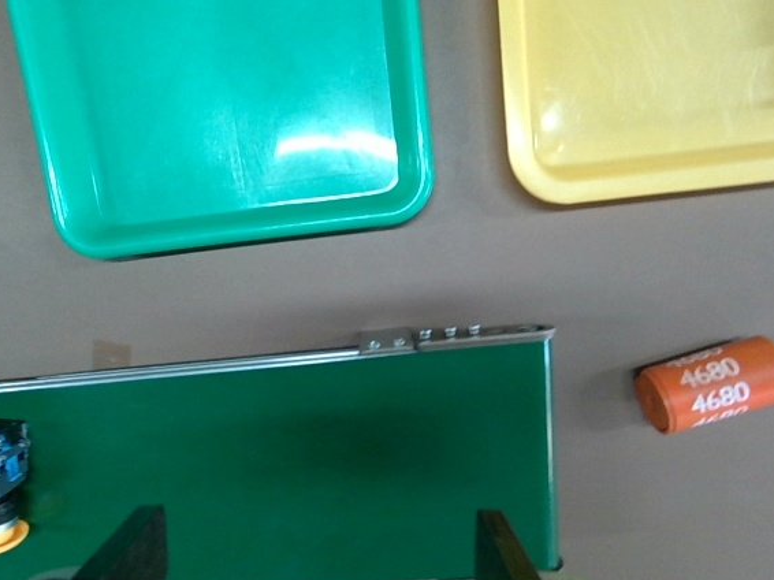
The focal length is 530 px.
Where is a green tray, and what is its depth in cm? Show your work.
Pixel: (200, 123)
Edge pixels: (36, 131), (424, 97)
Apparent size = sqrt((424 - 36)**2 + (131 - 97)**2) = 389 px
Actual size ~ 25.2 cm
Depth = focal length * actual size / apparent size = 530 * 25.2 / 389 = 34.3 cm
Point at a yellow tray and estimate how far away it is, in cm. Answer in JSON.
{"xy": [659, 96], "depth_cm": 33.7}
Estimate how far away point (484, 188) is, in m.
0.355
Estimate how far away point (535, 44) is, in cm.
33.5
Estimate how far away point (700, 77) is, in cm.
33.4
